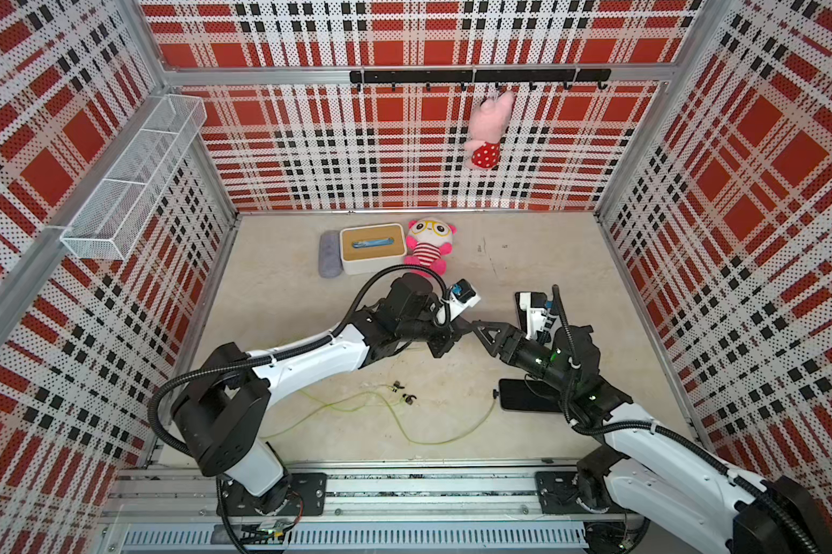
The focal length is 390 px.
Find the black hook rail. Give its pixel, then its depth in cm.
(499, 77), 89.0 cm
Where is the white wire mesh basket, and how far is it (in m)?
(106, 226), 0.696 m
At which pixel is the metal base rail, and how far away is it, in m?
(416, 508), 0.744 m
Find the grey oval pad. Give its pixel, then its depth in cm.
(330, 265), 107.3 cm
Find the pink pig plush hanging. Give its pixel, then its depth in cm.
(483, 150), 99.4 cm
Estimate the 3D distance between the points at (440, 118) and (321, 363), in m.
0.743
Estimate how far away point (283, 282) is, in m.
1.077
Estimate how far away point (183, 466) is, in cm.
79.6
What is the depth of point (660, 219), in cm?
100.8
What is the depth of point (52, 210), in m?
0.638
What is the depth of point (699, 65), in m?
0.875
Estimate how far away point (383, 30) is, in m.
0.853
